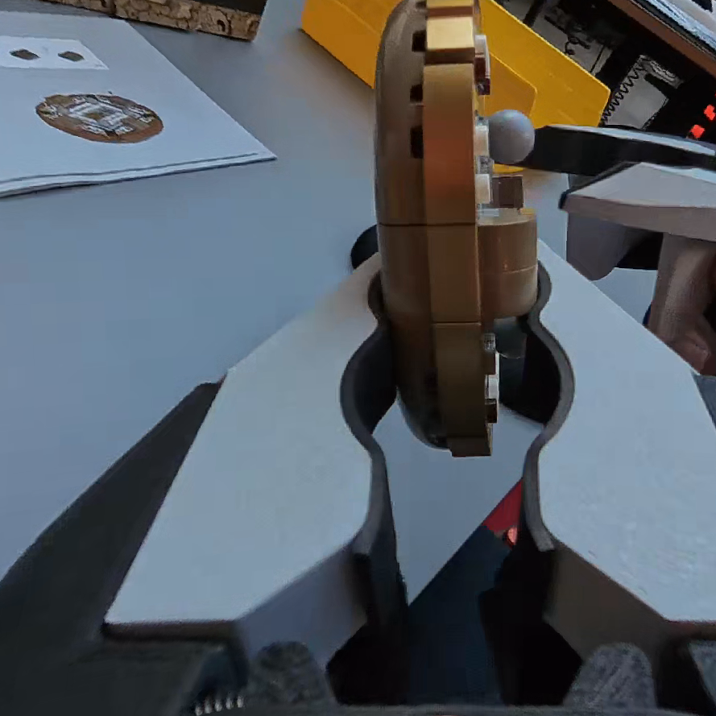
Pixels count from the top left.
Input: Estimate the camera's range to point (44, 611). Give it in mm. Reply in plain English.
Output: About 74 mm from the camera.
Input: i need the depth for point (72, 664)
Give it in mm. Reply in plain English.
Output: 69 mm, roughly.
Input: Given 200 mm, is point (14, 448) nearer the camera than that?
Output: nope
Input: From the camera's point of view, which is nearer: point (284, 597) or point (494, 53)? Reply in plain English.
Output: Point (284, 597) is in front.
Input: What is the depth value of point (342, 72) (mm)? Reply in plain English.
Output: It's about 645 mm away.
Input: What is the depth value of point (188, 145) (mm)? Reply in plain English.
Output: Depth: 441 mm.
